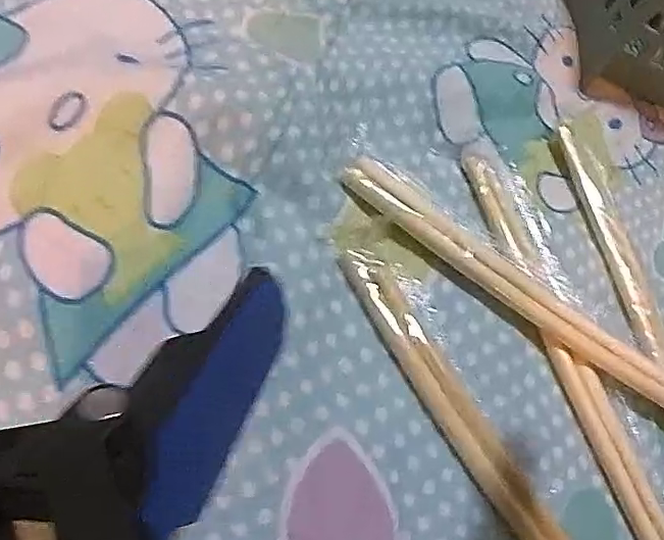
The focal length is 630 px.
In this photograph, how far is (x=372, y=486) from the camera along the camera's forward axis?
0.453 ft

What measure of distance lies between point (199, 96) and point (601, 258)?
0.134 m

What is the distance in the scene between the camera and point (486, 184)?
18.7 cm

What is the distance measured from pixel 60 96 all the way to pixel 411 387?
4.37 inches

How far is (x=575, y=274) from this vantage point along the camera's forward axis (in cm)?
18.4

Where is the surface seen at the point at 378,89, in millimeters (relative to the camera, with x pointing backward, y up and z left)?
(-187, 55, -14)

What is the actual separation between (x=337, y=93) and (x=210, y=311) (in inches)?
3.04

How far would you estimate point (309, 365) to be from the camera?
0.145m

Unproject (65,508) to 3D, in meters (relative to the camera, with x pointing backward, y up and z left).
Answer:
(-0.069, -0.030, 0.034)

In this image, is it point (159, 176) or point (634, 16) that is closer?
point (159, 176)

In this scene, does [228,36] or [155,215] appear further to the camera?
[228,36]

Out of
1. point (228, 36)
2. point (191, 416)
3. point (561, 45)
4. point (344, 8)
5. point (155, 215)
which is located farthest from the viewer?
point (561, 45)

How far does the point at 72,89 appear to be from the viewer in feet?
0.478

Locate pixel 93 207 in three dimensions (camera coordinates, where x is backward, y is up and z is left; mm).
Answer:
(-139, 11, 56)

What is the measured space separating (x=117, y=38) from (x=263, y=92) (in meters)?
0.044

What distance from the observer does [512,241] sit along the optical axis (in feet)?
0.593

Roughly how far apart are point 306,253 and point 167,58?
6.5 cm

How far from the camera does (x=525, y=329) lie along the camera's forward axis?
171 millimetres

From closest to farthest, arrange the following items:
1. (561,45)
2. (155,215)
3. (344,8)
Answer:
(155,215)
(344,8)
(561,45)

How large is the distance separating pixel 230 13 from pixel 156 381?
4.93 inches

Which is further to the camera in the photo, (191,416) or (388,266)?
(388,266)

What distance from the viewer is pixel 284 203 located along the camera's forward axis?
0.159 meters

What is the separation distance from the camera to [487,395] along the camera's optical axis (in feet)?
0.517
